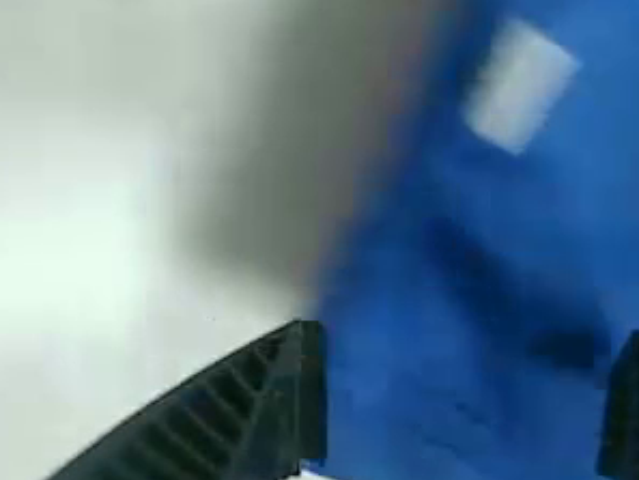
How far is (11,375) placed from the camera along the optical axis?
0.168 m

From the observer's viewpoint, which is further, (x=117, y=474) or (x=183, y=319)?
(x=183, y=319)

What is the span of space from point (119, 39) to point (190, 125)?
1.8 cm

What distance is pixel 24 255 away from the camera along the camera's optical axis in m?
0.164

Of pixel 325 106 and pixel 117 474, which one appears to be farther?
pixel 325 106

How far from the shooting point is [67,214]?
0.163 metres

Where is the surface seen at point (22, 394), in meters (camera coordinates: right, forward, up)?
(-0.050, 0.169, -0.026)

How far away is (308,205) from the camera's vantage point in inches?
6.52

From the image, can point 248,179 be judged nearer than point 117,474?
No

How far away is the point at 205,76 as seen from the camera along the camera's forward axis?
160 millimetres

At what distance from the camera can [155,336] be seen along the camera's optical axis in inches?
6.63

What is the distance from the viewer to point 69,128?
0.524 ft

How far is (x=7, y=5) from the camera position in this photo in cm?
15.5

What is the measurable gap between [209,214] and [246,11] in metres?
0.034

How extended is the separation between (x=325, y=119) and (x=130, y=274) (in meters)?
0.042

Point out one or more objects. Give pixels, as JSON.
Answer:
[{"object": "white tag", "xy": [521, 85]}]

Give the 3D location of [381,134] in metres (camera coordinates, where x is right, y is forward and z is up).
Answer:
(0.011, 0.164, 0.018)

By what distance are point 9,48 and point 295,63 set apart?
0.045m
